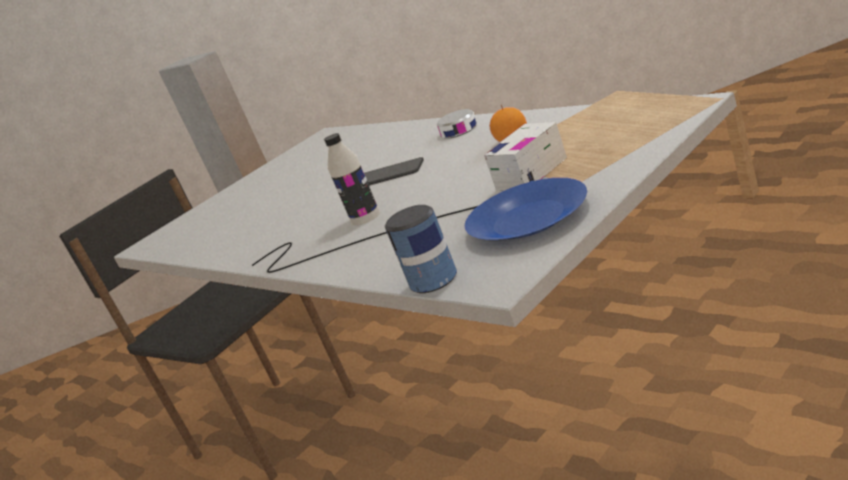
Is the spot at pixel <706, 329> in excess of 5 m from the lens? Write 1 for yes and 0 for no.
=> 0
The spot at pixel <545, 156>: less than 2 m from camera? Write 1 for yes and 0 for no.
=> 1
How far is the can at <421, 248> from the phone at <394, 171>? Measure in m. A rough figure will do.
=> 0.6 m.
